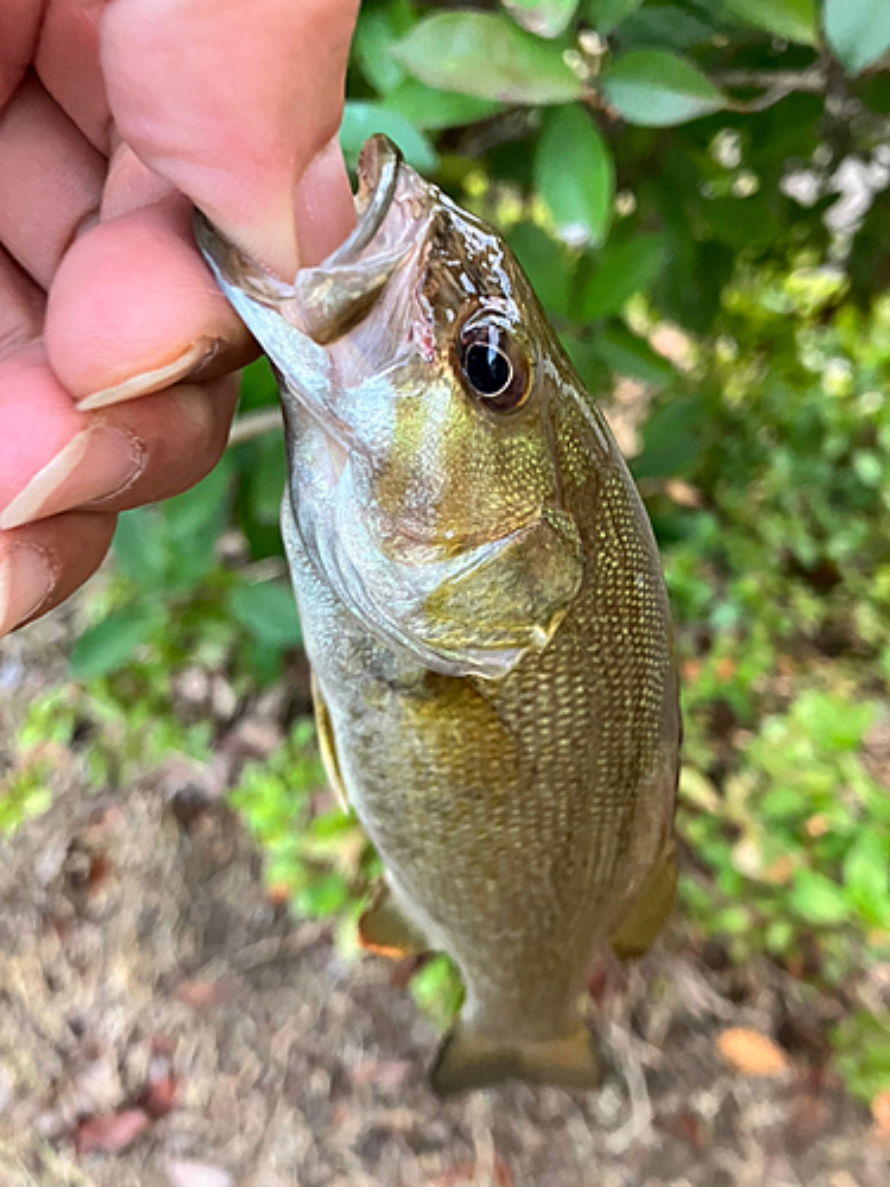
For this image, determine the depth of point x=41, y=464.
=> 22.9 cm.
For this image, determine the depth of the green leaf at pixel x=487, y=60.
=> 28.4 cm.
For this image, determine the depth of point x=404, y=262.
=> 22.5 cm.
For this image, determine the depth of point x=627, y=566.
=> 26.3 cm.
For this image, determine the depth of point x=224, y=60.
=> 20.4 cm.
